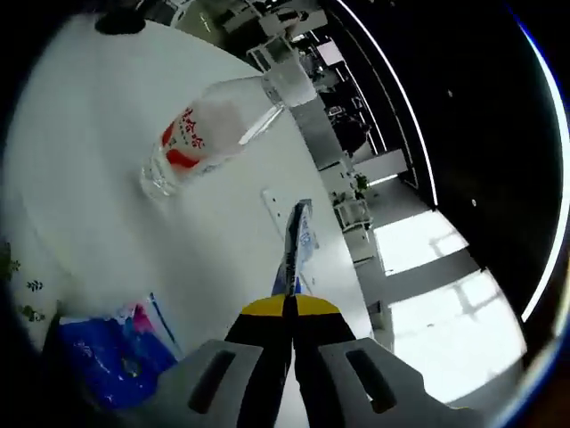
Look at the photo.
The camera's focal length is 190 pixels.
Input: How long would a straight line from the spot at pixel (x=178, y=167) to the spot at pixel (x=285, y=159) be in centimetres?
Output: 44.9 cm
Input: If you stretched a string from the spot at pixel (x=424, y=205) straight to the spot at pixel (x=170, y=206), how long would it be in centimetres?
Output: 552.1 cm
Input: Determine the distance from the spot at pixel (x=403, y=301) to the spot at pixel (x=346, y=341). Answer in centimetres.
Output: 301.1 cm
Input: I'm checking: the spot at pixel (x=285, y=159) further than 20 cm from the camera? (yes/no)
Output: yes
